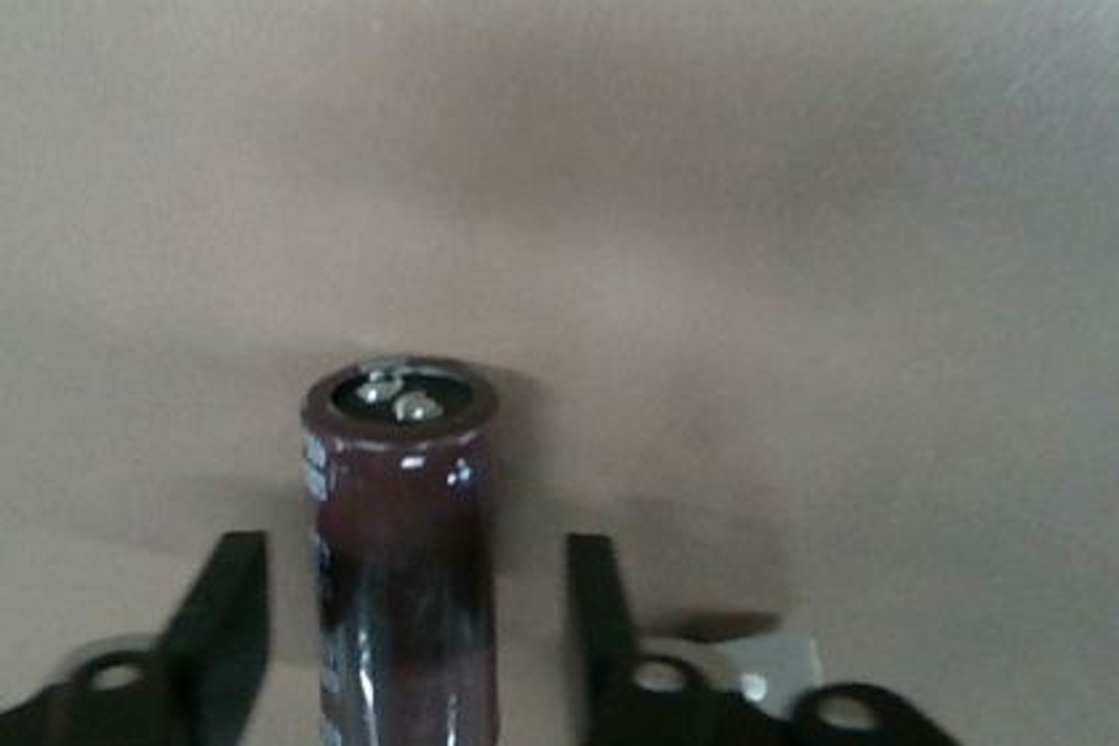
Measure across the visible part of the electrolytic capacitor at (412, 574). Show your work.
Physical size ≈ 2.6 cm
Endpoints: (318, 576), (494, 574)
Apparent size = sqrt((494 - 318)^2 + (576 - 574)^2) = 176 px
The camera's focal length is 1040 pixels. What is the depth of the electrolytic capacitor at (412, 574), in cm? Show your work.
Depth = focal length * physical size / apparent size = 1040 * 2.6 / 176 = 15.4 cm
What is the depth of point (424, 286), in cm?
16.5
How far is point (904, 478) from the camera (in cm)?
16.8
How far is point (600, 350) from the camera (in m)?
0.166
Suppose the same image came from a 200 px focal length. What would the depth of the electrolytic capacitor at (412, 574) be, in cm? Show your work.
Depth = focal length * physical size / apparent size = 200 * 2.6 / 176 = 3.0 cm
